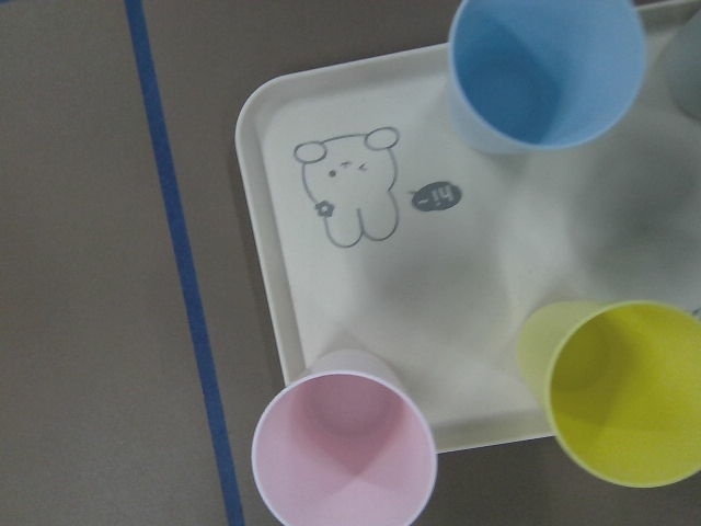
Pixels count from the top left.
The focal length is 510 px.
From the viewpoint of this photo, the spot at pixel (x=6, y=249) is 300 millimetres away.
The picture puts the spot at pixel (x=75, y=152) at a depth of 295 millimetres.
Measured in 3D, the distance from the spot at pixel (x=140, y=166) to the spot at pixel (x=342, y=215) is 120 millimetres.
The range from the camera to the spot at pixel (x=140, y=166) is 293 millimetres.
Ranking the spot at pixel (x=176, y=158) and the spot at pixel (x=544, y=16) by depth, the farther comes out as the spot at pixel (x=176, y=158).
The camera sees the spot at pixel (x=356, y=468) at a depth of 264 millimetres.
The range from the camera to the spot at pixel (x=342, y=215) is 288 millimetres.
From the spot at pixel (x=176, y=158) to the spot at pixel (x=544, y=16) it is 204 millimetres.
